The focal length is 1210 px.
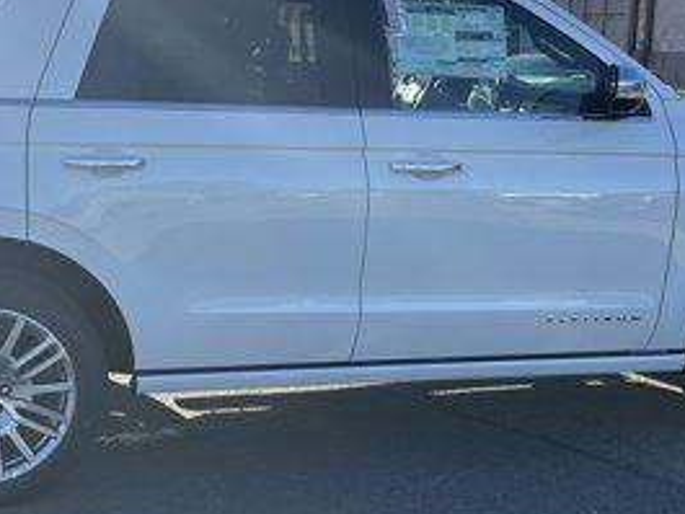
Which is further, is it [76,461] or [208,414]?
[208,414]

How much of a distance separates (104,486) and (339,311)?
1.09m

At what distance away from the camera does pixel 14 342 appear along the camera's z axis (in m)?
4.11

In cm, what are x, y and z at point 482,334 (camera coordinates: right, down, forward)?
(53, 29, 461)

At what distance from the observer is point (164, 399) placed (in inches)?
216

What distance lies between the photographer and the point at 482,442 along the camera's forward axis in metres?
5.00

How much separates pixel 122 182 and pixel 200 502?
1187mm

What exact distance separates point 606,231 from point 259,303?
4.55ft

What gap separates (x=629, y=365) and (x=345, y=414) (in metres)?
1.26

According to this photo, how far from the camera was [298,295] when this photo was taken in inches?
171

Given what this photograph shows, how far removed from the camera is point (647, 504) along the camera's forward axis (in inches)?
173

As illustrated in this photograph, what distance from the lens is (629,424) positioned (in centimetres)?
528

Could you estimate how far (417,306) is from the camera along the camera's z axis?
4.48 m

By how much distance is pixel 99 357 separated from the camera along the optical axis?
419cm

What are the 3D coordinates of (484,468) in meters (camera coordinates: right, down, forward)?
(0.55, 0.82, 4.70)

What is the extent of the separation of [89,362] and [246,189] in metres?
0.82

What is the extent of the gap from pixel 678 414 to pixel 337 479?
1.75m

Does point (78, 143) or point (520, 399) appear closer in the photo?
point (78, 143)

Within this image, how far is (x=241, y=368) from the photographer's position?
437 centimetres

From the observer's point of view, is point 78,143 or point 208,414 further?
point 208,414

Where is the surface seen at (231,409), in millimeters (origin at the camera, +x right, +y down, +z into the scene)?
(-501, 685, 5399)
